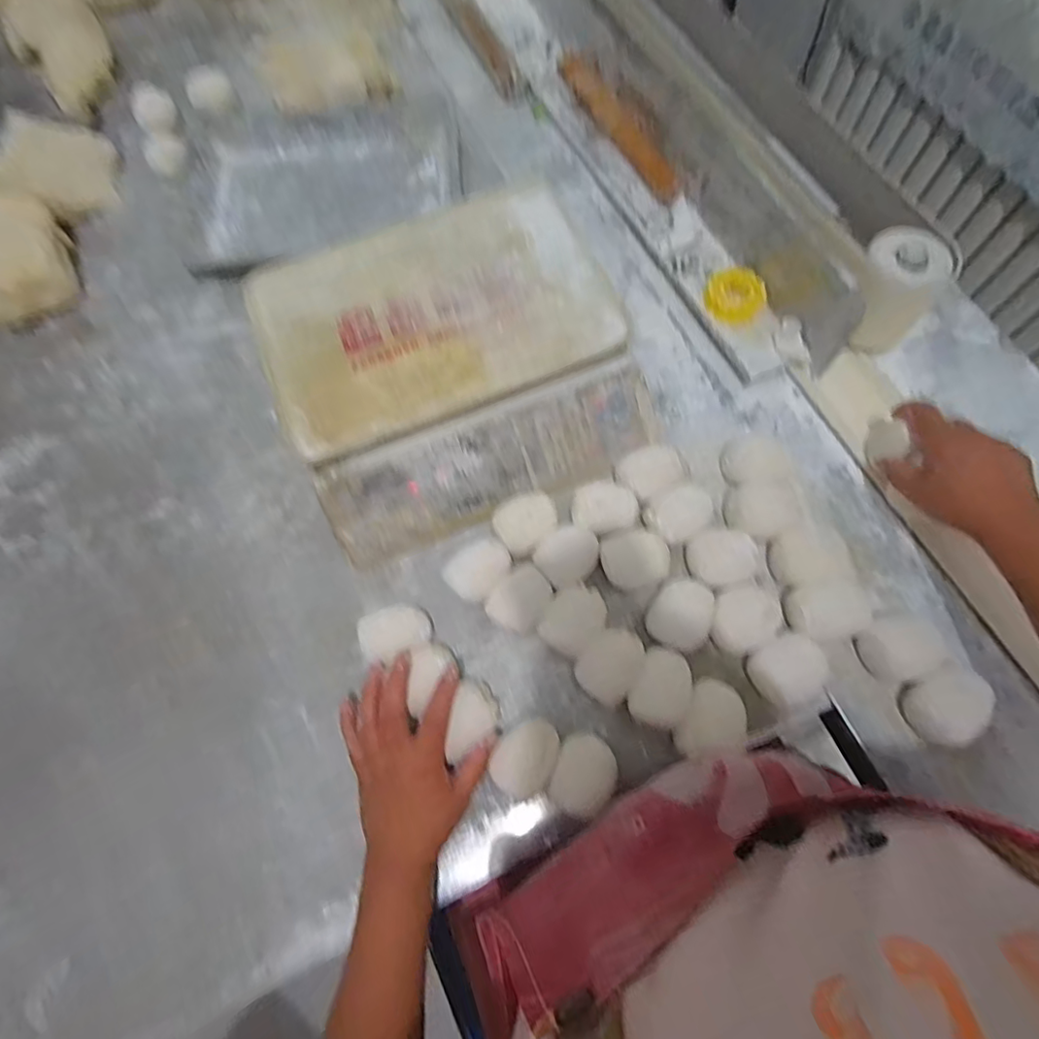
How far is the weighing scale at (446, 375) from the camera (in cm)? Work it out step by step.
Edges: (285, 430), (620, 301)
Physical size ≈ 37.0 cm
Apparent size = √((620 − 285)² + (430 − 301)²) = 359 px
Focal length ≈ 560 px
Distance = focal length × physical size / apparent size = 560 × 37.0 / 359 = 57.7 cm
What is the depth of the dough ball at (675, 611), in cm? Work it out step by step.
Edges: (683, 578), (683, 653)
Physical size ≈ 6.8 cm
Apparent size = 653 − 578 = 75 px
Distance = focal length × physical size / apparent size = 560 × 6.8 / 75 = 50.8 cm
